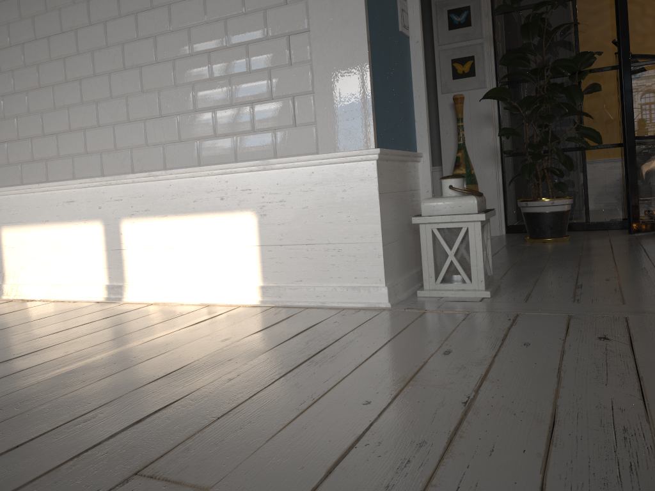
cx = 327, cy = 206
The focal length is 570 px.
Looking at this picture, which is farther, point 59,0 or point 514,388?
point 59,0

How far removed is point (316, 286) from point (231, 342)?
0.55 m

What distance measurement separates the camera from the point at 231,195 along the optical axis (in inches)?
94.8

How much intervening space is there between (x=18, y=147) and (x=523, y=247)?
3.00 meters

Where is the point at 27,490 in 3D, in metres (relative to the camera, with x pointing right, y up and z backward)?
(-0.49, -0.46, -0.92)

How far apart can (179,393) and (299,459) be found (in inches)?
19.1

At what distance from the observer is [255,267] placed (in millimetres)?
2377

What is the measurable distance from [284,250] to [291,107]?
1.90ft

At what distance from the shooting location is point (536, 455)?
3.00 ft

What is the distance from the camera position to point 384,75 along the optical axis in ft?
7.44

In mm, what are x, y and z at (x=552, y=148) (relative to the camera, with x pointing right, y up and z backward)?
(1494, 390, -3750)

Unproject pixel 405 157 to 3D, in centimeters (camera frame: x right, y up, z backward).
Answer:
(33, 21, -241)

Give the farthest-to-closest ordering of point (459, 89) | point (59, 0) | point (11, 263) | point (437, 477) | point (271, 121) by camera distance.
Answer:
point (459, 89), point (11, 263), point (59, 0), point (271, 121), point (437, 477)

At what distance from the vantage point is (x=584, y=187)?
436 cm

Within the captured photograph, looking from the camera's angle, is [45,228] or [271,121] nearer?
[271,121]

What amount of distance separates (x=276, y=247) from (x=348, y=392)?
113cm

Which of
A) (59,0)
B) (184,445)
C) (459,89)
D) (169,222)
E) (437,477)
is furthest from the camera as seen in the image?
(459,89)

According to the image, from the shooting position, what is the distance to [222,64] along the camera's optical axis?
7.74ft

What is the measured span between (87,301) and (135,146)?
2.63ft

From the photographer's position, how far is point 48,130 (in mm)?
2828

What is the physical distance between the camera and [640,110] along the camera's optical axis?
12.7ft

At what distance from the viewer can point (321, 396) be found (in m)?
1.25

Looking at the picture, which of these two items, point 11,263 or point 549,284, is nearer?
point 549,284
